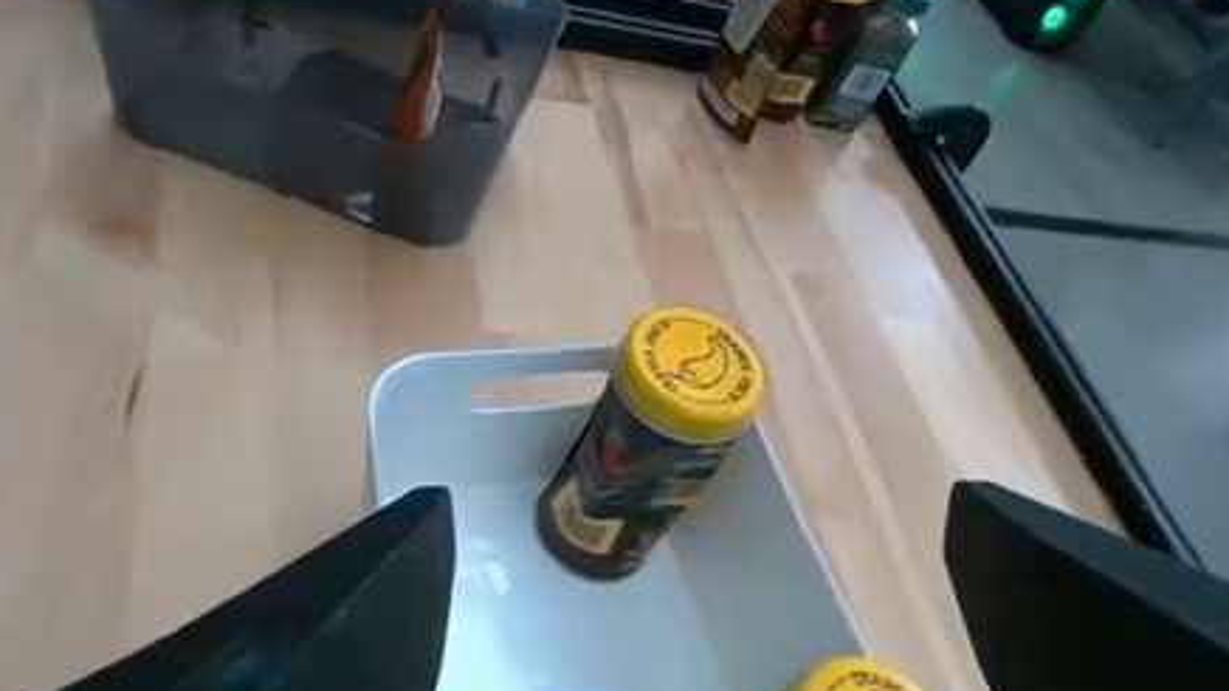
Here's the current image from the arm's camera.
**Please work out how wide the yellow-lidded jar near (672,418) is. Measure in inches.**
1.8 inches

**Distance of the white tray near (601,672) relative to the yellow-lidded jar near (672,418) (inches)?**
4.4 inches

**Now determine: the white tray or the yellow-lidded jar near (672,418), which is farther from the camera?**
the white tray

